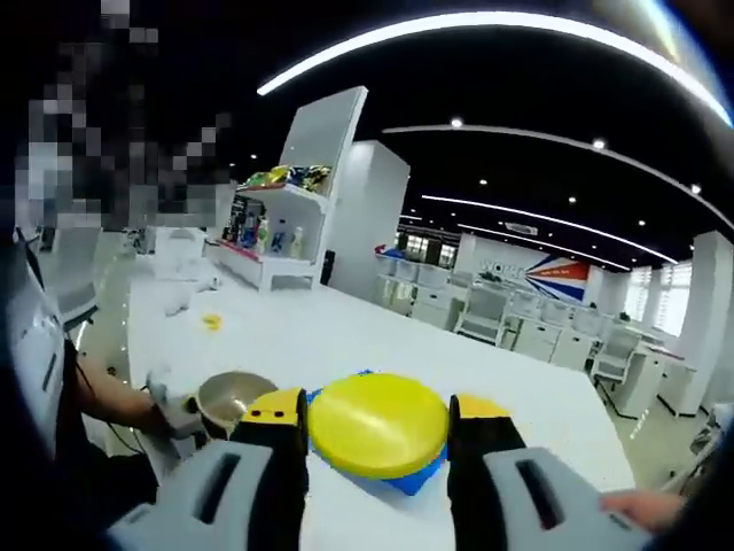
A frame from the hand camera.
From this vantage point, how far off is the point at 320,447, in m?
The point at 320,447 sits about 0.075 m away.
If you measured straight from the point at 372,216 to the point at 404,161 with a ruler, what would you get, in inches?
My estimate is 51.0 in.
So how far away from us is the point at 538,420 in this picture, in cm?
Its depth is about 44.0 cm.
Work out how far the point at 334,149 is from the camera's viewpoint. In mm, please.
The depth is 1298 mm.
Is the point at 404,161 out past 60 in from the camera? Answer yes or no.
yes
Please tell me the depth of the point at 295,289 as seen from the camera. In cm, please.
Maybe 129.7 cm.
